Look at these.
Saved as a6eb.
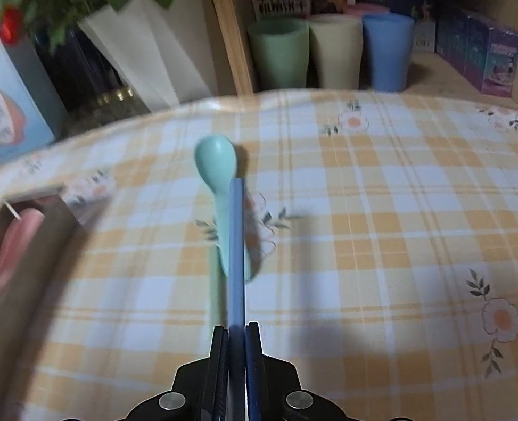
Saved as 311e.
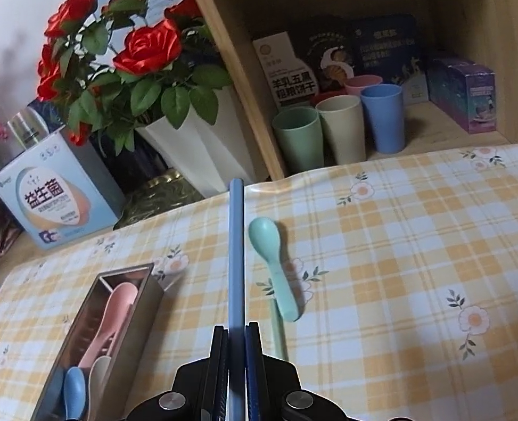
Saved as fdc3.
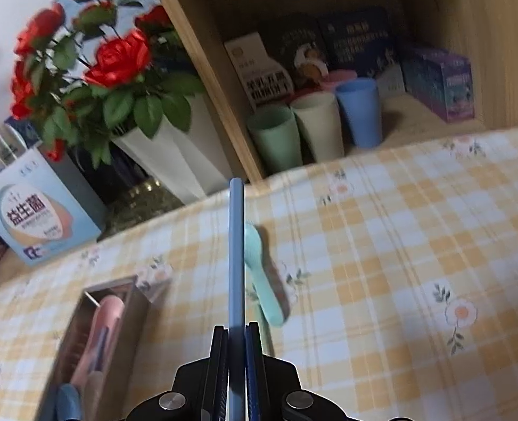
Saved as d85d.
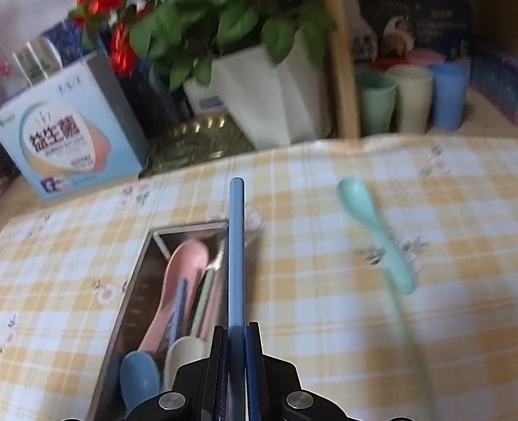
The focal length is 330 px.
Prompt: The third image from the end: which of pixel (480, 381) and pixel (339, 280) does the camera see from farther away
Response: pixel (339, 280)

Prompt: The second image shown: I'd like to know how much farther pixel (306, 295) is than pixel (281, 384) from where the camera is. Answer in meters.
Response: 0.226 metres

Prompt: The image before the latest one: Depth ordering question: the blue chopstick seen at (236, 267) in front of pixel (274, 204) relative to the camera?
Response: yes

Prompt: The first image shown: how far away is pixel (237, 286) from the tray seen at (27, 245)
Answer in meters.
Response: 0.177 metres

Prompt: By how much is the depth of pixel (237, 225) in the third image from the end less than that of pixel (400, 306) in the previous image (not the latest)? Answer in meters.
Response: 0.106 metres

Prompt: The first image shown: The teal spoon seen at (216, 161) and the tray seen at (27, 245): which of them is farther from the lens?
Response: the teal spoon

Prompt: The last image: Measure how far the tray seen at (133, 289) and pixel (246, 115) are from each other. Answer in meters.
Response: 0.273 metres

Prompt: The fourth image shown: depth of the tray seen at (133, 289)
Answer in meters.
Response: 0.283 metres

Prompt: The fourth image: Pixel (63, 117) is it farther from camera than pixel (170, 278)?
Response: yes

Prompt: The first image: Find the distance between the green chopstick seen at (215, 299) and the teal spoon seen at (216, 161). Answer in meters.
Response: 0.127 metres

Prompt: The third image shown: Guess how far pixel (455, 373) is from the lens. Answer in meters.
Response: 0.194 metres

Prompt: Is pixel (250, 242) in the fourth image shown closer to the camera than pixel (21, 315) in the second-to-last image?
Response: yes

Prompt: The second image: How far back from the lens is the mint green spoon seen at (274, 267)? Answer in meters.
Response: 0.329 metres

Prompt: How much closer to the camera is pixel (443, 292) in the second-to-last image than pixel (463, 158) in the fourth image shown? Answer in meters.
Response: 0.128 metres

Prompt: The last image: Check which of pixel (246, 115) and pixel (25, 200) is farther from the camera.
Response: pixel (25, 200)

